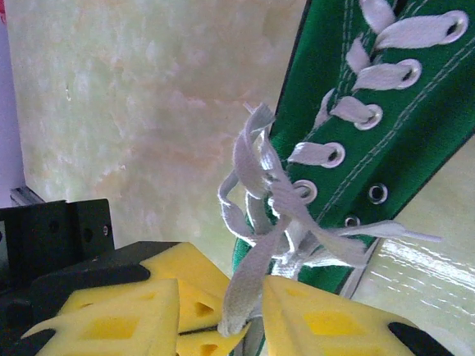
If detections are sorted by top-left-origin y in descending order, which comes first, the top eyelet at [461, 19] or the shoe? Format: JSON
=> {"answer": "the shoe"}
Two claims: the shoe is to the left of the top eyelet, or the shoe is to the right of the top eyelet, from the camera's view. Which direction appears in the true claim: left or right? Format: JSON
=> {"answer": "left"}
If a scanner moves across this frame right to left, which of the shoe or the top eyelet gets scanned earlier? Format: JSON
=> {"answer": "the top eyelet"}
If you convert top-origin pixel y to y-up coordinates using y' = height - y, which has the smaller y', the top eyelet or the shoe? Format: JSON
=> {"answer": "the shoe"}
